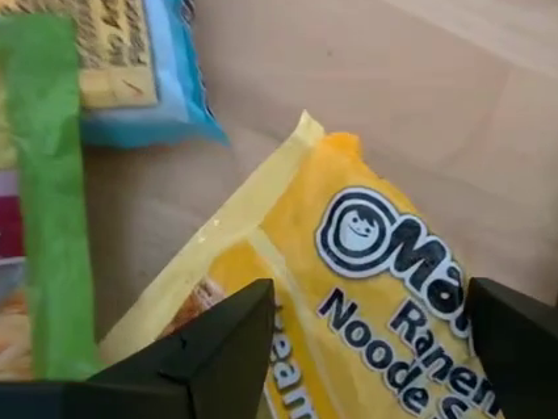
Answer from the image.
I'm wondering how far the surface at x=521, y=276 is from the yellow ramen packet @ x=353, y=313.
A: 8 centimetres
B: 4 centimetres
A
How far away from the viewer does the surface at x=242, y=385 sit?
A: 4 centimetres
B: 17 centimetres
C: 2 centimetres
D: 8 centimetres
D
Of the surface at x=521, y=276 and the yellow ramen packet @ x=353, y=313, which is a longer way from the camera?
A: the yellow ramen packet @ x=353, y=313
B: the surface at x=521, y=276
B
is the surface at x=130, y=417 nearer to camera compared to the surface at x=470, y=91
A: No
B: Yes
B
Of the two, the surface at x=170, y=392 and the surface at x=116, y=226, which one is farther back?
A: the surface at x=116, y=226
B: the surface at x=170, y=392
A
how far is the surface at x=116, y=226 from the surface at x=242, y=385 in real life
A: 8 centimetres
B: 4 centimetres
A
